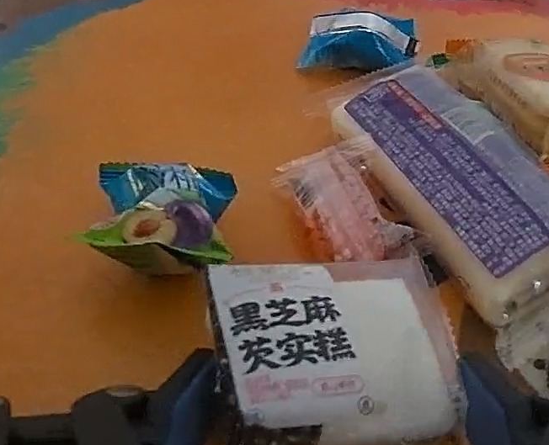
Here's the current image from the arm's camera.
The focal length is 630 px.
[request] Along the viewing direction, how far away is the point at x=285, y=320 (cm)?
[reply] Depth: 14.6cm.
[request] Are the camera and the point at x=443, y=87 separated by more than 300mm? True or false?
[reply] False.
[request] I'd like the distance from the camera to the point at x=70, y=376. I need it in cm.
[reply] Somewhere near 17.0cm.
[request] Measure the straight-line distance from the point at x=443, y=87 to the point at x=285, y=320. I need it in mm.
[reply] I get 139mm.
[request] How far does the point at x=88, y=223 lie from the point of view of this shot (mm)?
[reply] It's 219mm away.
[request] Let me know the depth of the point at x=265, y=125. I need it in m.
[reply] It's 0.274m away.
